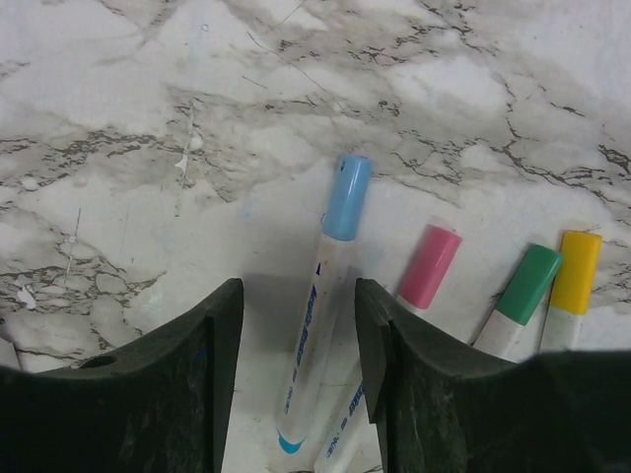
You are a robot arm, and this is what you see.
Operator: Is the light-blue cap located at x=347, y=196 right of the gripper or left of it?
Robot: right
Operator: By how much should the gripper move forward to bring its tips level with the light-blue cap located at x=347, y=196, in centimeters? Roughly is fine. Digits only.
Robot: 2
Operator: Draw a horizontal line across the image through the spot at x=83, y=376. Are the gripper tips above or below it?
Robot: above
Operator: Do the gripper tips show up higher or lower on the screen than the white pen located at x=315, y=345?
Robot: higher
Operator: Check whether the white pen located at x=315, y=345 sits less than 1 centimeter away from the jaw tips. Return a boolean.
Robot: false
